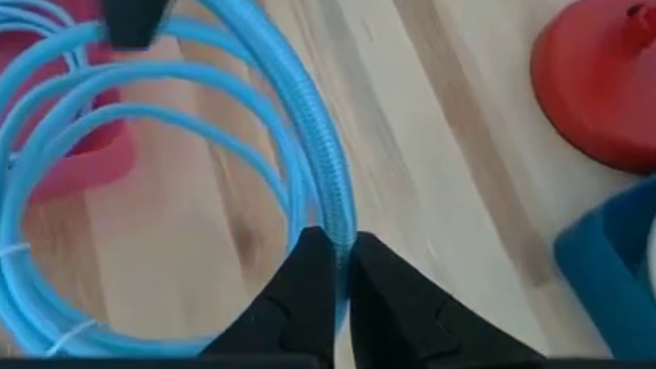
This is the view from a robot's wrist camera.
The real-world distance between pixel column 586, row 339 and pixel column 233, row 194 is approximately twenty-five centimetres.
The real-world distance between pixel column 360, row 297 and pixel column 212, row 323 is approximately twenty-six centimetres.
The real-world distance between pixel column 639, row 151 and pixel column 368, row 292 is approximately thirty-seven centimetres.
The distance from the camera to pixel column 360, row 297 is eight centimetres.
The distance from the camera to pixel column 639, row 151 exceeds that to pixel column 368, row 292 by thirty centimetres.
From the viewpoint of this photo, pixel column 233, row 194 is thirty-five centimetres away.
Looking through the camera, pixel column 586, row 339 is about thirty-six centimetres away.
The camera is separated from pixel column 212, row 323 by thirty-three centimetres.
